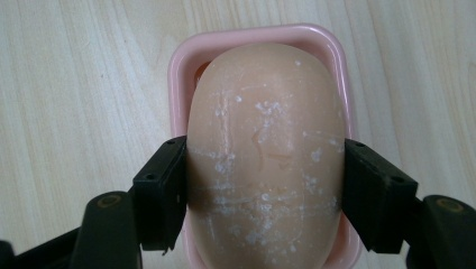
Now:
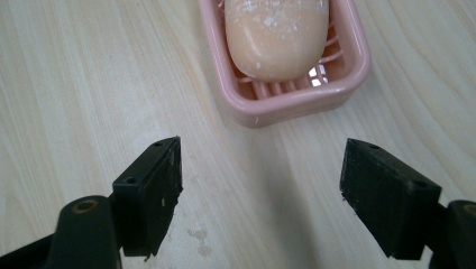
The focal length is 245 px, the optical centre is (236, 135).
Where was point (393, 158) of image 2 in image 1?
on the gripper
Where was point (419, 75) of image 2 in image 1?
hidden
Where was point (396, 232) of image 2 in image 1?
on the gripper
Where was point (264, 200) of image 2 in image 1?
out of view
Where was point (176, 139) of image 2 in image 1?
on the gripper
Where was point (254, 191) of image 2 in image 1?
out of view
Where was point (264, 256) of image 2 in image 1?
out of view
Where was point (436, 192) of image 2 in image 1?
on the gripper
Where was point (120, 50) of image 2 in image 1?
[76, 136]
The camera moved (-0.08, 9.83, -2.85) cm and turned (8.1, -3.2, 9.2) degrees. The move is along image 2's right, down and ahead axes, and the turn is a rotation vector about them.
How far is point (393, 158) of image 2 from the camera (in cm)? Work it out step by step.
In image 1: it moves with the camera, so can't triangulate
Depth by eye ≈ 7.8 cm
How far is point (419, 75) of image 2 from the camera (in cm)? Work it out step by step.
In image 1: hidden, so can't triangulate
Depth by eye ≈ 15.7 cm
